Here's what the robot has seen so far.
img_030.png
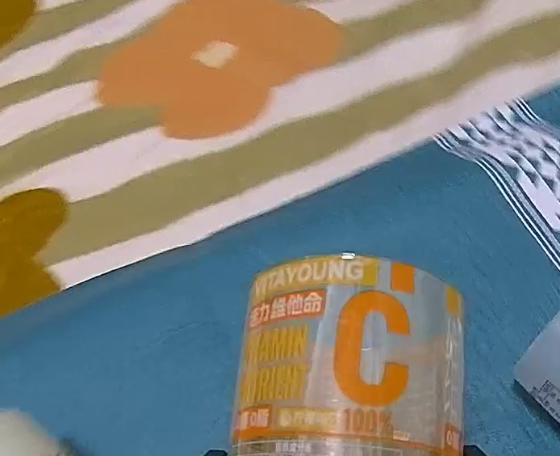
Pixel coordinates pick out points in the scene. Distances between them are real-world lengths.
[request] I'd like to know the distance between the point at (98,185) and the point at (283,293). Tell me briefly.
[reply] Roughly 51 centimetres.
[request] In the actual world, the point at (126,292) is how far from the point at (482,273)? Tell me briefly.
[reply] Just about 18 centimetres.
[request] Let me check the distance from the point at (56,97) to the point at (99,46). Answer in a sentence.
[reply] I'd say 10 centimetres.
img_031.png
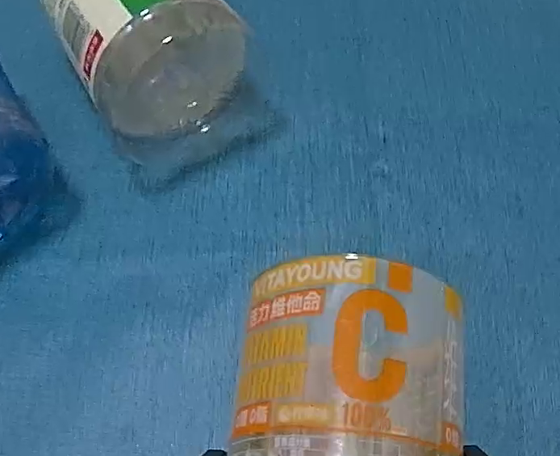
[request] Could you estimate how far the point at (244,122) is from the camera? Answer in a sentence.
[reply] It's 24 centimetres away.
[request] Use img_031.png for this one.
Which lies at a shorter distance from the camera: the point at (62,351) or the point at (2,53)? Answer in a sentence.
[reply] That's the point at (62,351).
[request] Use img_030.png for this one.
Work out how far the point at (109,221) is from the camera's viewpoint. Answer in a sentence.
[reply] I'd say 57 centimetres.
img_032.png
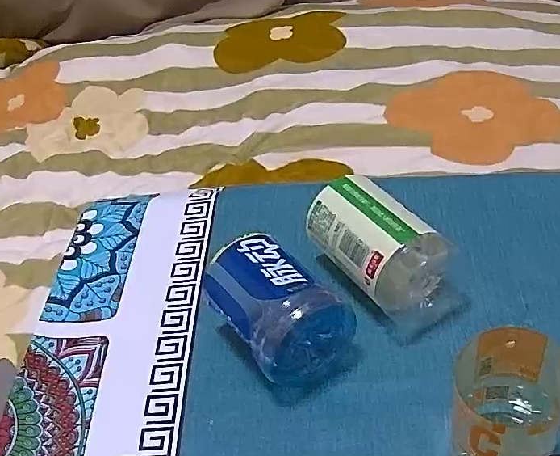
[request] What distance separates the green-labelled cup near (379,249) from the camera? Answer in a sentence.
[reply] It's about 37 centimetres away.
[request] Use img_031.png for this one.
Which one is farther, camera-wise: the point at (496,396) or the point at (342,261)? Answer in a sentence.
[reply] The point at (496,396) lies farther out.
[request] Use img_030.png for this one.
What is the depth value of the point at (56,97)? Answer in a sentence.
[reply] That's 70 centimetres.
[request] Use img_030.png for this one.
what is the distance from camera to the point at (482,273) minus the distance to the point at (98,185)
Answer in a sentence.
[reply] That's about -32 centimetres.
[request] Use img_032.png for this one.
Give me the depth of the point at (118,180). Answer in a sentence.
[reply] I'd say 93 centimetres.
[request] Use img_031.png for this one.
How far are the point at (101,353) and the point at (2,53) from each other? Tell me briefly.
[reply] 18 centimetres
